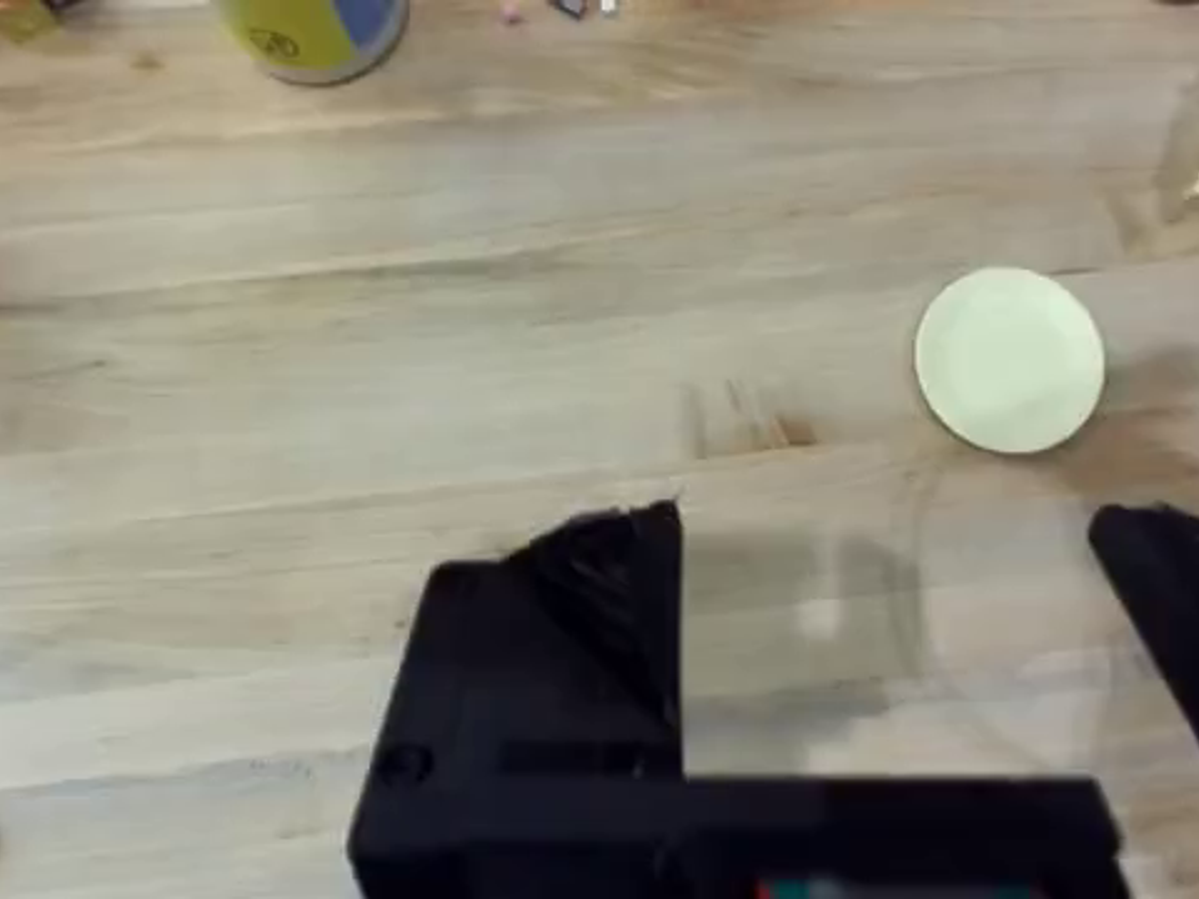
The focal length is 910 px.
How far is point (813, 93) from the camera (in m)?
0.579
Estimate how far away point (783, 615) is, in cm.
52.7
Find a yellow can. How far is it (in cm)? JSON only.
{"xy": [308, 38], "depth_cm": 51.8}
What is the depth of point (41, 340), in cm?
53.3
